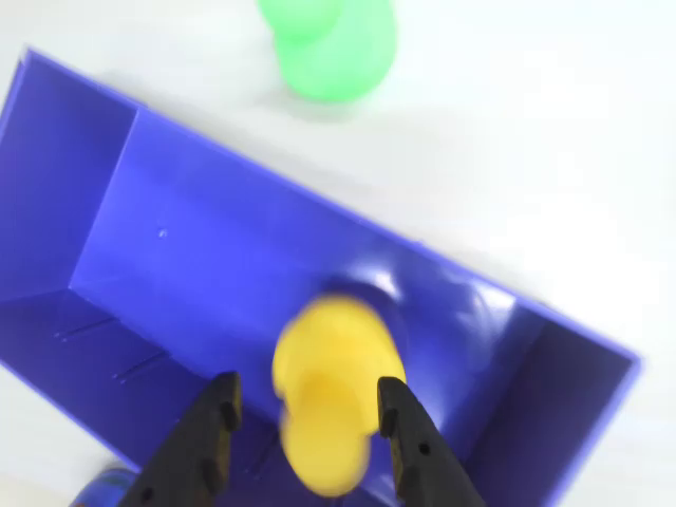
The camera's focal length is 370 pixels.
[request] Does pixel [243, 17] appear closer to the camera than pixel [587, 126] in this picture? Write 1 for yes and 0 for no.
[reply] 0
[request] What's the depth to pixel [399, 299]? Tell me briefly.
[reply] About 0.171 metres from the camera.
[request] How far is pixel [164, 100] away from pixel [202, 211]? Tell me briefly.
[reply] Somewhere around 0.065 metres.
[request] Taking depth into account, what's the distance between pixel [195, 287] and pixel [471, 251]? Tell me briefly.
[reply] About 0.138 metres, straight-line.
